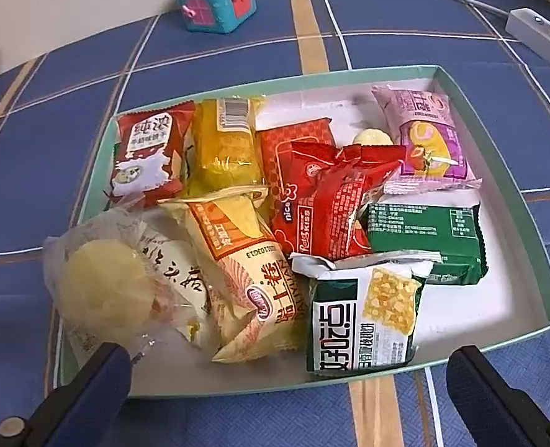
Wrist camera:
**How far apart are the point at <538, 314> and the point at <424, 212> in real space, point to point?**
9.6 cm

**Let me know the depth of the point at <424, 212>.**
21.1 cm

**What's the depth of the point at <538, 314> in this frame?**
18.3 cm

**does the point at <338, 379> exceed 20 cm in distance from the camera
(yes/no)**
No

